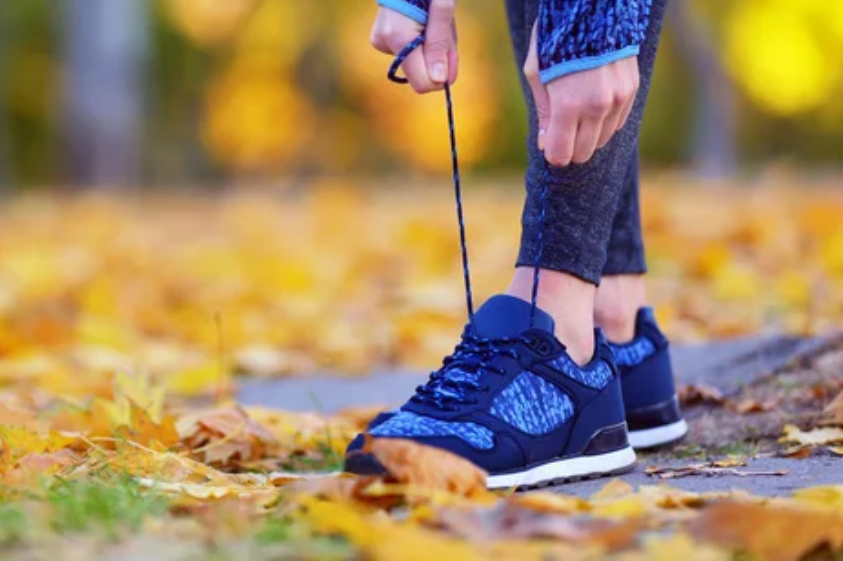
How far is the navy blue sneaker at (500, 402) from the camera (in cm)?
282.8
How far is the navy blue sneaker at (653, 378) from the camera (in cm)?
301.8
